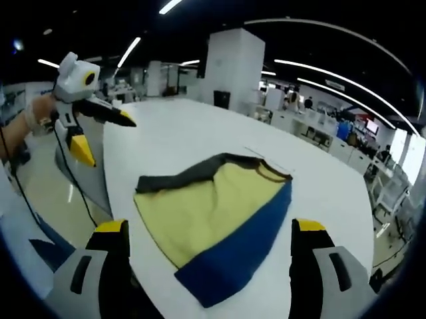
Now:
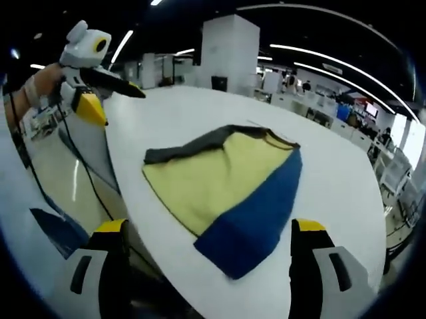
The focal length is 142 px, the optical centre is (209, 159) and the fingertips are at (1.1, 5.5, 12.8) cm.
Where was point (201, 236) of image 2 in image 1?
[181, 269]
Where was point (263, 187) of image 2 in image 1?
[246, 224]
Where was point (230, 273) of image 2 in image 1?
[204, 301]
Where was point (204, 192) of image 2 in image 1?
[188, 227]
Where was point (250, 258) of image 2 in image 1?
[223, 292]
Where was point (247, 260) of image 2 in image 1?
[220, 293]
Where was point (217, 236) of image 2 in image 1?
[195, 271]
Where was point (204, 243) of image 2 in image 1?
[183, 275]
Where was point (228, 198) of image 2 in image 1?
[211, 235]
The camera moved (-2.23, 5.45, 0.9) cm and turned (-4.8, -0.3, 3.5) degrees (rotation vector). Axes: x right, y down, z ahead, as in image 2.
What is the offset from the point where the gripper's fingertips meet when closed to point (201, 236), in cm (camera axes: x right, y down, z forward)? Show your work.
Same point in image 1: (181, 269)
Lens distortion: too large to triangulate
Estimated depth ≈ 18.2 cm
Right of the camera ≈ -1.3 cm
Down from the camera ≈ 11.1 cm
Offset = (right, down, depth) − fingertips = (-1.3, 11.1, 18.2) − (1.1, 5.5, 12.8) = (-2.4, 5.6, 5.4) cm
Between the fingers? no
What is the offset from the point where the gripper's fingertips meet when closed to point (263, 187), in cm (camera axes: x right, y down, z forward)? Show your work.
Same point in image 1: (246, 224)
Lens distortion: too large to triangulate
Estimated depth ≈ 25.9 cm
Right of the camera ≈ 10.4 cm
Down from the camera ≈ 5.3 cm
Offset = (right, down, depth) − fingertips = (10.4, 5.3, 25.9) − (1.1, 5.5, 12.8) = (9.3, -0.2, 13.1) cm
Between the fingers? no
